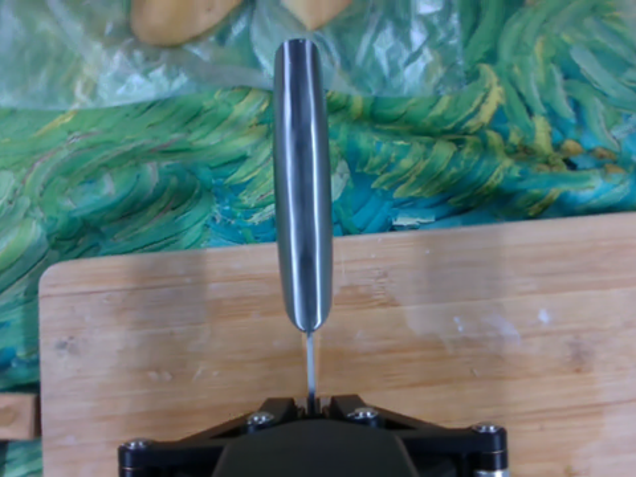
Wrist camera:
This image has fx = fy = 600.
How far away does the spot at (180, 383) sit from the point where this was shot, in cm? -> 30.3
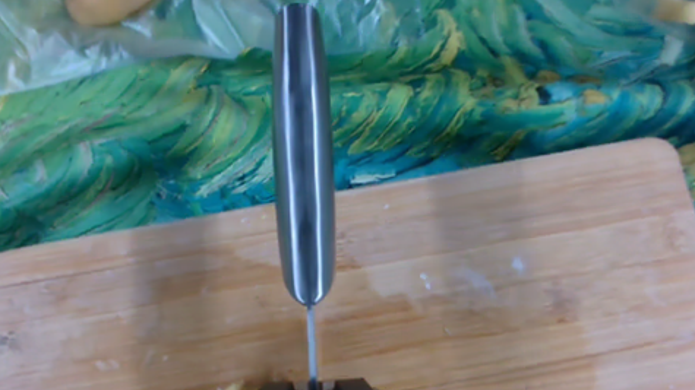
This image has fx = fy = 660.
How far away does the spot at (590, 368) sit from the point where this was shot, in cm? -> 29.7
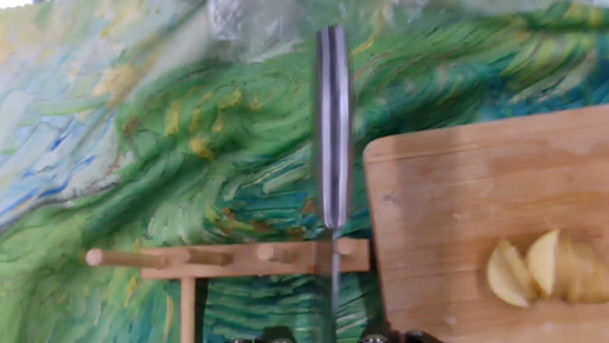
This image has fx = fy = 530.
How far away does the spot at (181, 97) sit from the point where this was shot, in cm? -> 40.7
